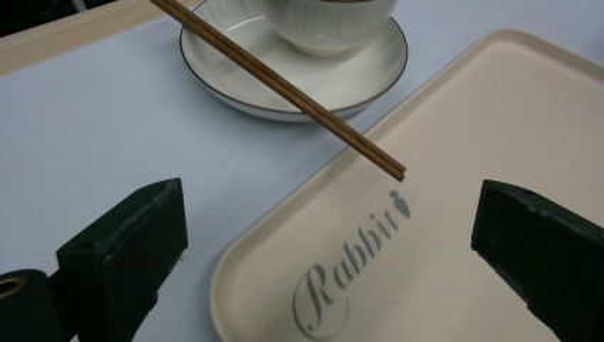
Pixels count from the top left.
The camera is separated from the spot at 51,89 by 239mm.
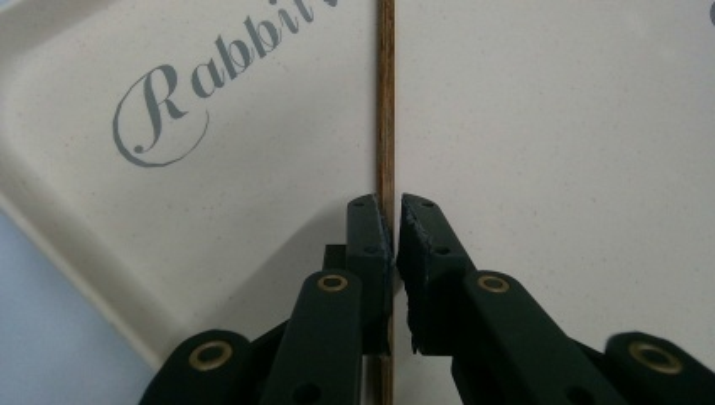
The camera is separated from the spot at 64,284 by 103mm.
